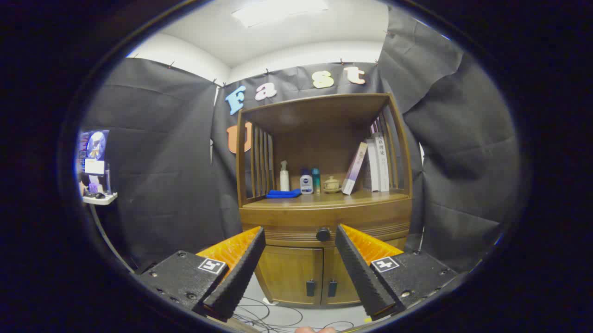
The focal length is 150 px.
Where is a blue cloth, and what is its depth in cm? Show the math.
Pixel: (274, 194)
Endpoints: (266, 194), (300, 192)
Size in the image = sqrt((300 - 266)^2 + (194 - 192)^2) = 34 px
Physical size: about 15.3 cm
Depth = focal length * physical size / size in the image = 150 * 15.3 / 34 = 67.5 cm
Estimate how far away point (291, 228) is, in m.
0.41
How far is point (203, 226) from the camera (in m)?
0.92
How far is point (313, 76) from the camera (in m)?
1.18
